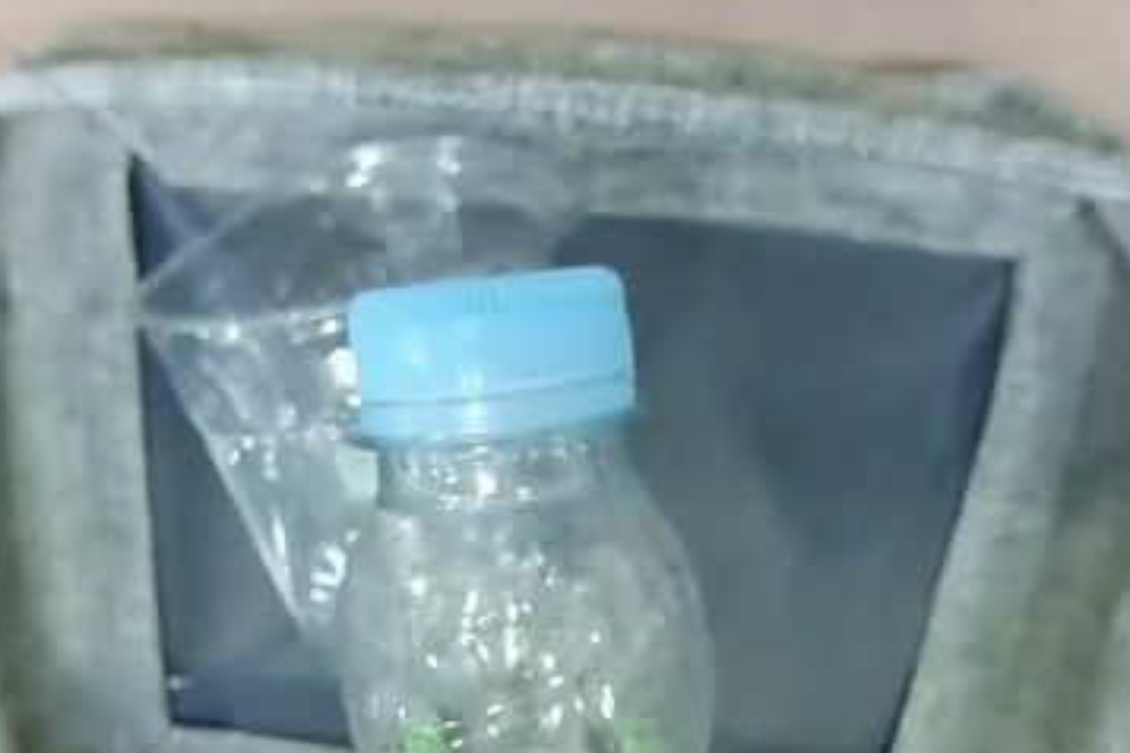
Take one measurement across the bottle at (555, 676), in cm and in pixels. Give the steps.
Physical span ≈ 3.6 cm
Opposite edges: (352, 717), (706, 646)
Span in the image = √((706 - 352)² + (717 - 646)²) = 361 px
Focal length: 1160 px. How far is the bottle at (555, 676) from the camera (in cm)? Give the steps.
Depth = focal length · physical span / span in the image = 1160 · 3.6 / 361 = 11.6 cm
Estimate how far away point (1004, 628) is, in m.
0.271
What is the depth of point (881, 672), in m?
0.291
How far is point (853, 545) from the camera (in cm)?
27.8
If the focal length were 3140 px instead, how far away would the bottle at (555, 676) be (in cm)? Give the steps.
Depth = focal length · physical span / span in the image = 3140 · 3.6 / 361 = 31.3 cm
